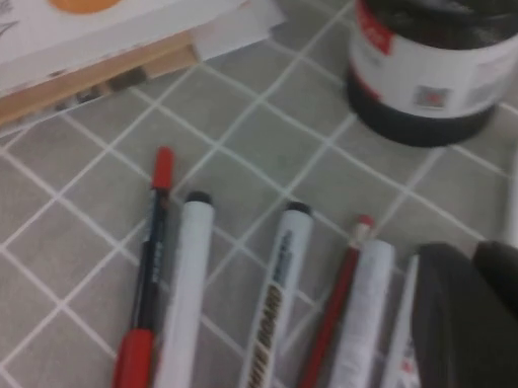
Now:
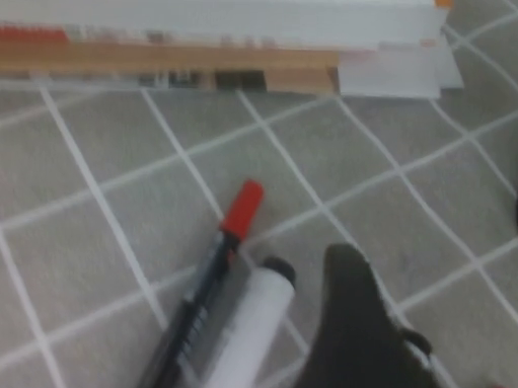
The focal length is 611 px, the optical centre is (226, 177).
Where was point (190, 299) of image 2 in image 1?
[147, 240]
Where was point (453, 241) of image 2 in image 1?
[309, 133]
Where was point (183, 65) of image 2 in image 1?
[83, 86]
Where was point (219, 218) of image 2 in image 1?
[149, 181]
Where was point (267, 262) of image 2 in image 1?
[189, 197]
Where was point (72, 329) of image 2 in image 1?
[79, 290]
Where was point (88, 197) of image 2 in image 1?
[54, 202]
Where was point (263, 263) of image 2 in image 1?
[187, 199]
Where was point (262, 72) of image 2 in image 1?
[140, 67]
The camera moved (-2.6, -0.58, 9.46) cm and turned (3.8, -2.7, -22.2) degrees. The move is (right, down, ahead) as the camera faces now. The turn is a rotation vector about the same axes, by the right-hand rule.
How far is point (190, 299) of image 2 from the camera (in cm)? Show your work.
Match in image 1: (147, 240)
Lens distortion: small
Corrected for the turn = (147, 240) rotated by (-3.8, 2.7, 22.2) degrees = (149, 251)
Parallax in y = 251 - 299 = -48 px
Pixels from centre = 251 - 177 = 74 px
Depth = (focal length × move down - pixels from centre × move ahead) / parallax = (611 × (-0.58) - 74 × 9.46) / (-48) = (-354.38 - 700.04) / (-48) = -1054.42 / (-48) = 22.0 cm
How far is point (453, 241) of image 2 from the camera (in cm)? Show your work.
Match in image 1: (309, 133)
Lens distortion: small
Corrected for the turn = (309, 133) rotated by (-3.8, 2.7, 22.2) degrees = (341, 213)
Parallax in x = 341 - 453 = -112 px
Pixels from centre = 341 - 226 = 115 px
Depth = (focal length × move right - pixels from centre × move ahead) / parallax = (611 × (-2.6) - 115 × 9.46) / (-112) = (-1588.6 - 1087.9) / (-112) = -2676.5 / (-112) = 23.9 cm
